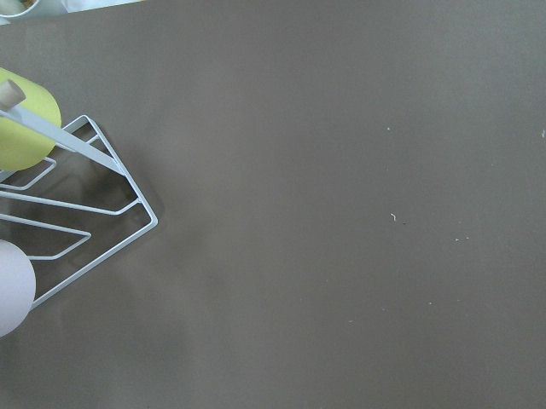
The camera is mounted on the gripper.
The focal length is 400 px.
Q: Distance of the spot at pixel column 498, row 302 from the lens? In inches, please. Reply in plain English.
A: The spot at pixel column 498, row 302 has a depth from the camera of 14.3 inches.
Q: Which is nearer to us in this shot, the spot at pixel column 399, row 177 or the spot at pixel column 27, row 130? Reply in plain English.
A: Of the spot at pixel column 399, row 177 and the spot at pixel column 27, row 130, the one in front from the camera's view is the spot at pixel column 27, row 130.
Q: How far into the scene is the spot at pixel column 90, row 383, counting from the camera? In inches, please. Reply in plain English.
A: Along the camera's viewing axis, the spot at pixel column 90, row 383 is 14.6 inches out.
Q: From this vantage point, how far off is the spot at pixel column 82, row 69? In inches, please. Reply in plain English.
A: The depth at the spot at pixel column 82, row 69 is 16.4 inches.
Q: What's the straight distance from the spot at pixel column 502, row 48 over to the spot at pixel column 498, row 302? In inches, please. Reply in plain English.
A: The spot at pixel column 498, row 302 lies at a distance from the spot at pixel column 502, row 48 of about 9.8 inches.
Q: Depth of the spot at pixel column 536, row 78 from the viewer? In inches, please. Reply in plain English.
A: From where the picture was taken, the spot at pixel column 536, row 78 is about 15.3 inches away.
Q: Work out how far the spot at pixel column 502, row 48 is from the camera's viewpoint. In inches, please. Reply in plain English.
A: From the look of it, the spot at pixel column 502, row 48 is 15.6 inches from the camera.
